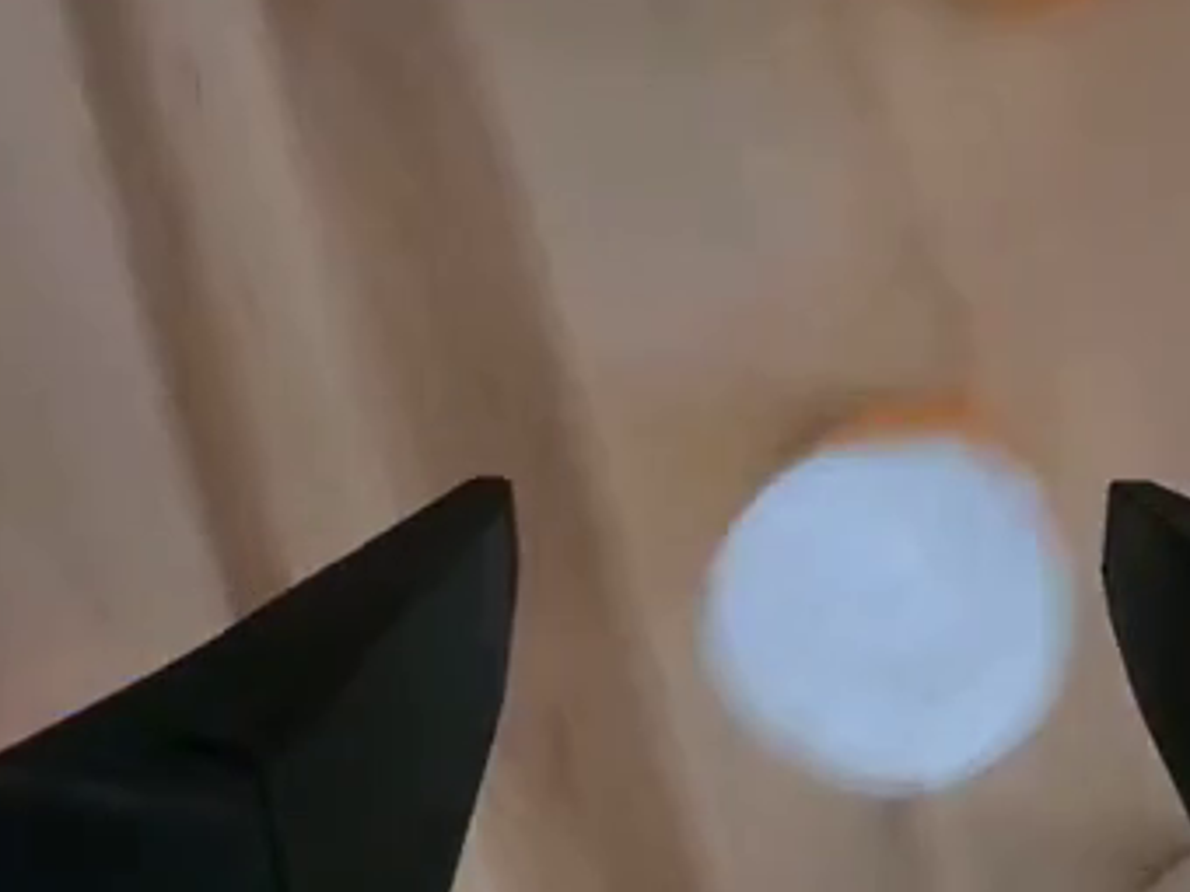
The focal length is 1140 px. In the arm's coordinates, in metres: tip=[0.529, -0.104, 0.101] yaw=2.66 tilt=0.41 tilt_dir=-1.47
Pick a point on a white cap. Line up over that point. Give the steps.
White cap: pixel (890, 589)
Spot straight below the gripper: (860, 474)
Error right in the image ≈ 0.004 m
Error up in the image ≈ -0.015 m
Image right, in the arm's axes = (cos(yaw), sin(yaw)) = (cos(2.66), sin(2.66)) = (-0.886, 0.463)
Image up, in the arm's axes = (-sin(yaw), cos(yaw)) = (-0.463, -0.886)
Move = error right * image right + error up * image up = 0.004 * (-0.886, 0.463) + (-0.015) * (-0.463, -0.886) = (0.003, 0.015) m
Goal = tip + move = (0.529, -0.104) + (0.003, 0.015) = (0.532, -0.089) m
Length of the move = sqrt(0.003^2 + 0.015^2) = 0.015 m
Already lined up (within 0.02 m)? 0.015 < 0.02, so yes
